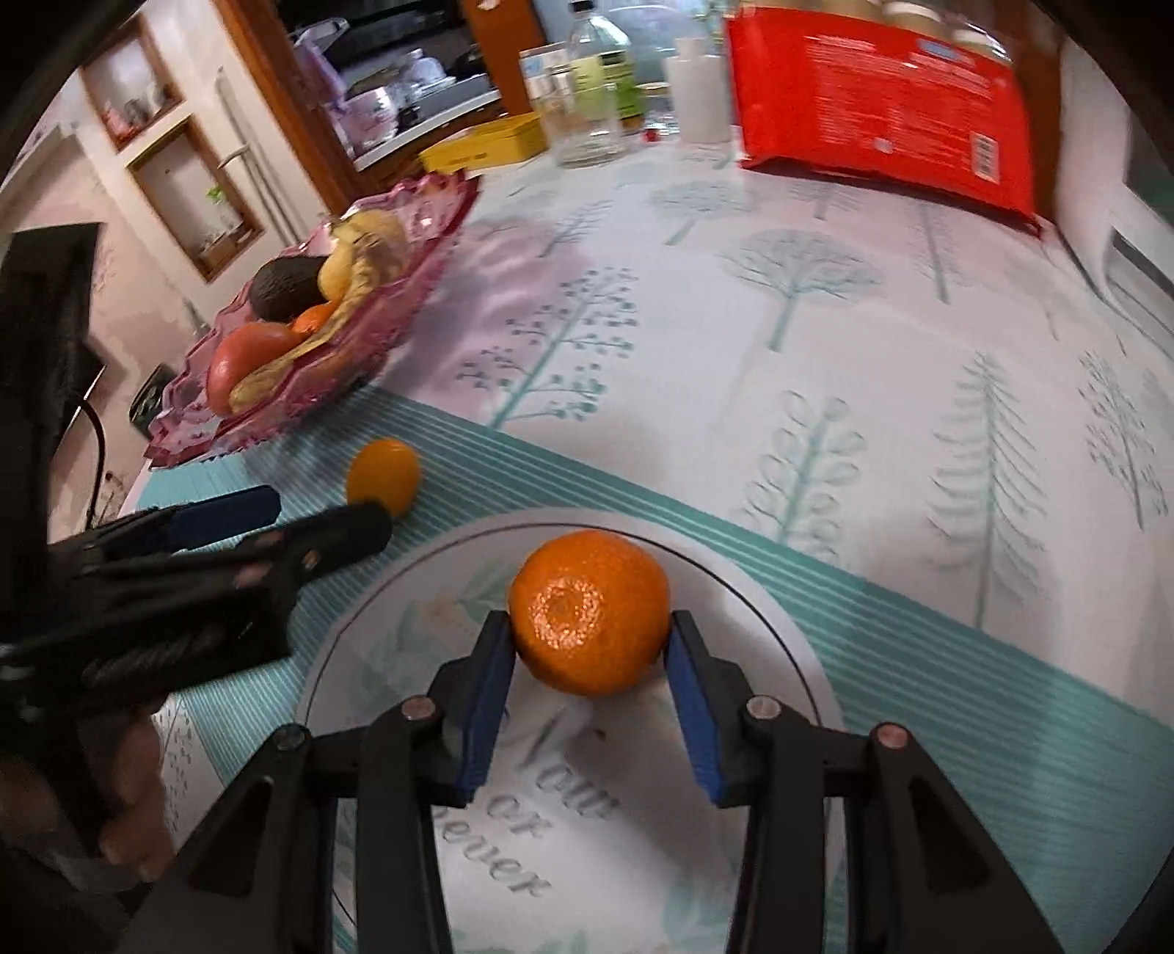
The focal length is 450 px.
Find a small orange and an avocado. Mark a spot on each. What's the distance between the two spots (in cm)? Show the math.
Small orange: pixel (588, 597), depth: about 10.9 cm
Avocado: pixel (283, 289), depth: about 24.5 cm
Offset across the image: about 28.8 cm
Depth offset = 24.5 - 10.9 = 13.6 cm
Straight-line distance = sqrt(offset across the image^2 + depth offset^2) = sqrt(28.8^2 + 13.6^2) = 31.8 cm
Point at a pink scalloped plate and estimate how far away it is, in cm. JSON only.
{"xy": [434, 203], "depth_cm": 25.4}
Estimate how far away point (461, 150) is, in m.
0.43
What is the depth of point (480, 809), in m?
0.12
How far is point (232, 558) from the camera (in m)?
0.08
